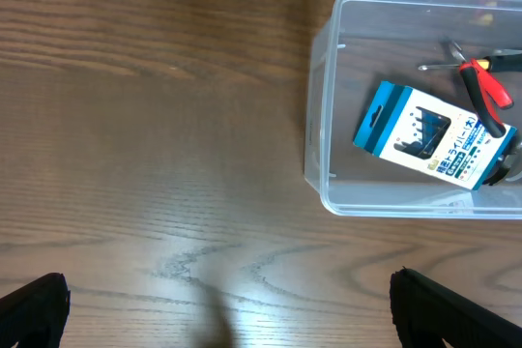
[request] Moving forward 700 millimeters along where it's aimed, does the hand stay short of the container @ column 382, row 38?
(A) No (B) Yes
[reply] A
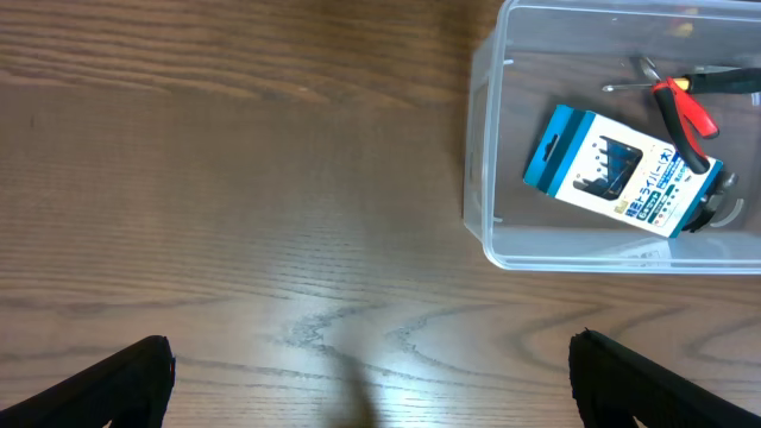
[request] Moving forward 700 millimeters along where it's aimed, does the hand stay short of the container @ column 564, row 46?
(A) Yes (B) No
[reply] B
